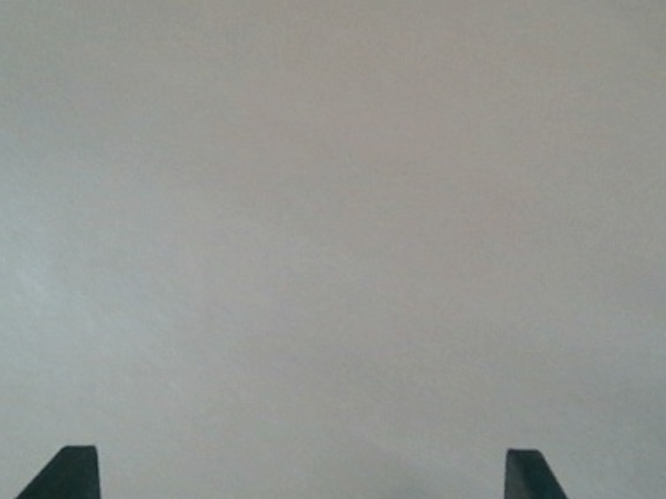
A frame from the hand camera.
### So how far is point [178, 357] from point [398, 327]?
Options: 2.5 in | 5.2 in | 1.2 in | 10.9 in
5.2 in

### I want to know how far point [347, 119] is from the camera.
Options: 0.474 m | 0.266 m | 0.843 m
0.474 m

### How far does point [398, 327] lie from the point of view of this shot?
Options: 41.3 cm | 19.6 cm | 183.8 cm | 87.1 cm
41.3 cm

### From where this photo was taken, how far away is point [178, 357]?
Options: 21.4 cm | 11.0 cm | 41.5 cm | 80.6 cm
41.5 cm

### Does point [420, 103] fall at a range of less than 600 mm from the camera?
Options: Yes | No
Yes

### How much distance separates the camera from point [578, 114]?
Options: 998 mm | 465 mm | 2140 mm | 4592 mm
465 mm

